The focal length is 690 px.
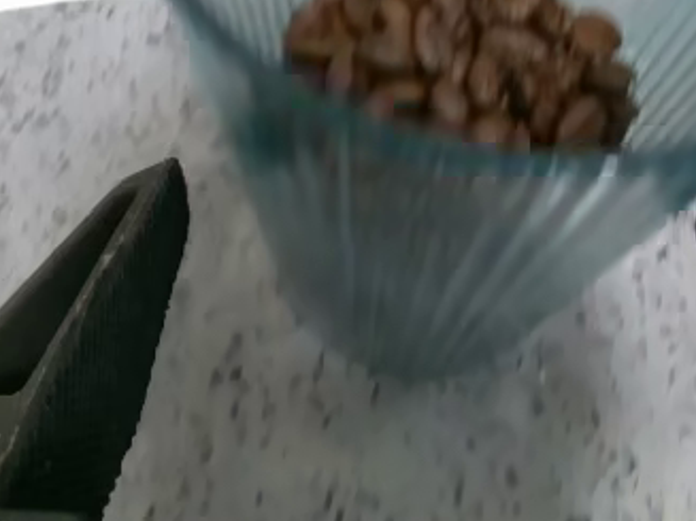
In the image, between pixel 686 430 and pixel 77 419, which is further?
pixel 686 430

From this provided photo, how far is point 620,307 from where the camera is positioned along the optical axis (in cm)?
16.3

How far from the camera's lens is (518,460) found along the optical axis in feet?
0.485

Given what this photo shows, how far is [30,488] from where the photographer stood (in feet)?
0.245

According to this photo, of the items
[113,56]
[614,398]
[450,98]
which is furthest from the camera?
[113,56]

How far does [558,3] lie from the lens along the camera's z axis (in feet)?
0.450

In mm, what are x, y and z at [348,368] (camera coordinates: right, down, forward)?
(0, 24, 157)

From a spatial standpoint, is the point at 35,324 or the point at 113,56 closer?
the point at 35,324

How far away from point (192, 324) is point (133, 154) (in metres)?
0.050

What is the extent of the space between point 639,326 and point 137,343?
11.5 centimetres

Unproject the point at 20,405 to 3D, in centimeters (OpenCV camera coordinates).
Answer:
(-3.6, 1.6, 7.7)

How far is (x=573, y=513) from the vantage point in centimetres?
14.3

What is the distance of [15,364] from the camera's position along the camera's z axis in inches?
3.34

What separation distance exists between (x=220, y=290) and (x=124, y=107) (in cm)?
6.0

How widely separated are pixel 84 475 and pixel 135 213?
0.039 meters

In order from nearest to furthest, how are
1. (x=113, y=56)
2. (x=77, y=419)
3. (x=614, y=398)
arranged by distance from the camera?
(x=77, y=419) < (x=614, y=398) < (x=113, y=56)

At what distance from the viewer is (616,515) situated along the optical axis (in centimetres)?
14.3

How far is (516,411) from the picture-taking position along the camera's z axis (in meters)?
0.152

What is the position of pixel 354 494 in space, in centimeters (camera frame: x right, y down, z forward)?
(0.2, 4.8, 14.5)

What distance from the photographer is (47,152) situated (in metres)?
0.180

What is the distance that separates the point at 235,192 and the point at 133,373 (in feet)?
0.257

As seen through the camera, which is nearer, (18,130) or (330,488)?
(330,488)
